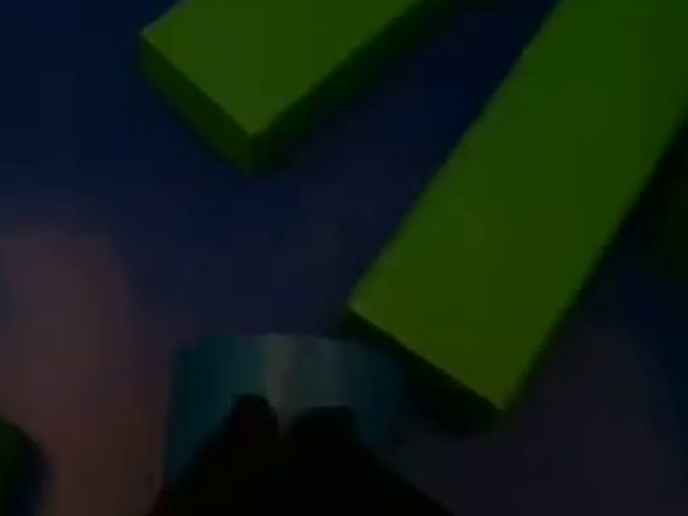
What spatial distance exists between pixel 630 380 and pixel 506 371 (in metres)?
0.032

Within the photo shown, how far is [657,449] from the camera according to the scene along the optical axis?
128mm

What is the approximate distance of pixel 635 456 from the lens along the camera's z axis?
4.98 inches

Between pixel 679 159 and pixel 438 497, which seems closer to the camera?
pixel 438 497

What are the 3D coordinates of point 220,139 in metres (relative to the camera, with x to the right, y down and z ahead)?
(-0.021, -0.019, 0.129)

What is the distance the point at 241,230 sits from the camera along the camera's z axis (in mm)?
126

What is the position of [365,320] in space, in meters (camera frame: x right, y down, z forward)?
(0.002, 0.009, 0.110)

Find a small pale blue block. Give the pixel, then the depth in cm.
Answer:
(280, 383), 10.3 cm

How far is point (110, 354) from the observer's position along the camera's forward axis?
0.116 m

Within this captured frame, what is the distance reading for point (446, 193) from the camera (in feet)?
0.385

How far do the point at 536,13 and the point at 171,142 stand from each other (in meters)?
0.071

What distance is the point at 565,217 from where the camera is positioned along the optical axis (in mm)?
119

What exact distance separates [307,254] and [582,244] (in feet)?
0.129

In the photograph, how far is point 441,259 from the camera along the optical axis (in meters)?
0.113

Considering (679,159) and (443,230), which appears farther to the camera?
(679,159)

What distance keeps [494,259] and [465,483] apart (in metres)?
0.034

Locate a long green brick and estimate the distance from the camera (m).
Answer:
(553, 171), 0.121 m

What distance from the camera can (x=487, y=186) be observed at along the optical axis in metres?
0.119
